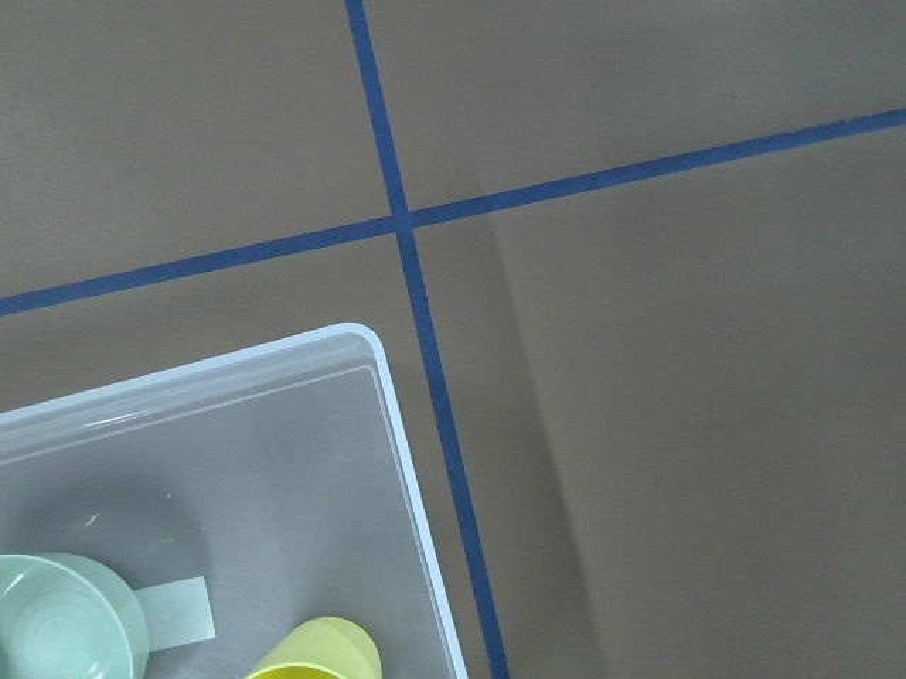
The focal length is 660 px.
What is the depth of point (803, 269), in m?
0.379
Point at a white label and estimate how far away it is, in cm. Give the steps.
Pixel: (177, 613)
Opposite edges: (148, 620), (210, 606)
Span in the image = sqrt((210 - 148)^2 + (620 - 606)^2) = 64 px
Real span ≈ 3.5 cm
Distance = focal length * real span / span in the image = 660 * 3.5 / 64 = 36.1 cm
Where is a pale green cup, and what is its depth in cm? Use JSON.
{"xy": [65, 623], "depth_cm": 36.4}
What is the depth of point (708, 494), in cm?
37.3
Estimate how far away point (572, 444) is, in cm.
37.3
